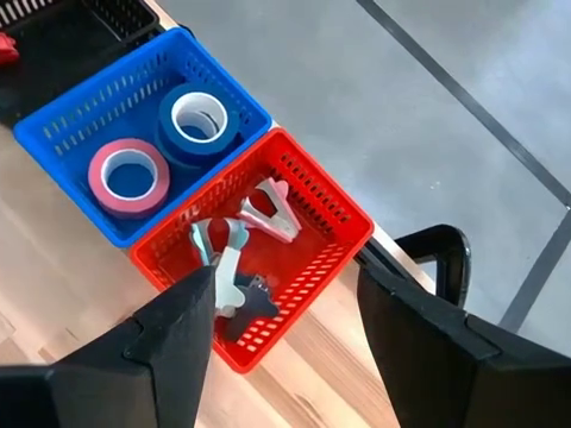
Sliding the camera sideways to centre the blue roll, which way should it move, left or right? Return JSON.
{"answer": "left"}

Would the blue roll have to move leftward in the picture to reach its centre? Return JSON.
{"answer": "no"}

